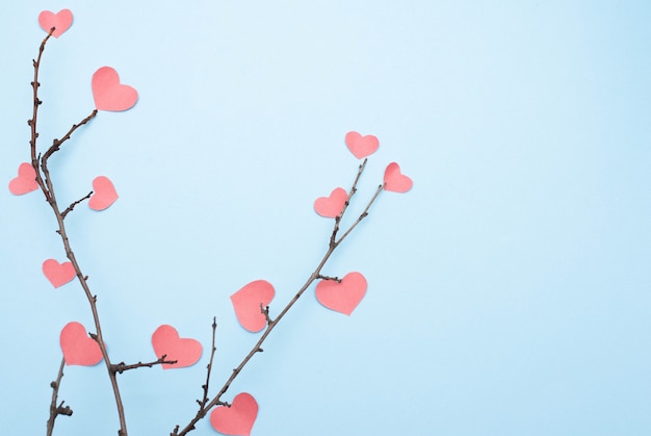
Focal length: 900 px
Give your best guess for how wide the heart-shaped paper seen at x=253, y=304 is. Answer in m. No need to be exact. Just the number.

0.03

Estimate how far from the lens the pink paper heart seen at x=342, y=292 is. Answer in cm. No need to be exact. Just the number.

57

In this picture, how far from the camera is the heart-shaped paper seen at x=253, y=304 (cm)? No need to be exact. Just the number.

57

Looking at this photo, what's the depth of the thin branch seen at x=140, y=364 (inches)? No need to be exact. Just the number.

20

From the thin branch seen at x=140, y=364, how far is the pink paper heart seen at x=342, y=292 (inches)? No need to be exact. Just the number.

5

